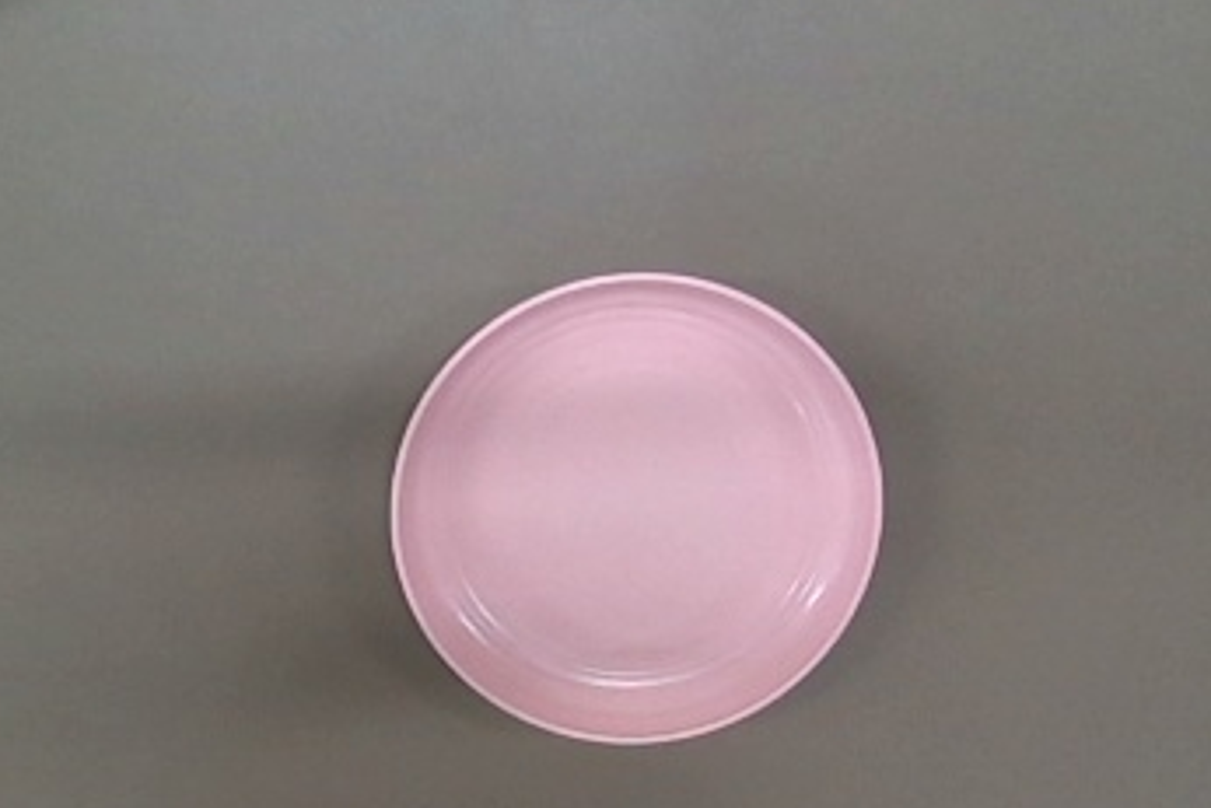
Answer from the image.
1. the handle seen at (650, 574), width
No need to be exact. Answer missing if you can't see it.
missing
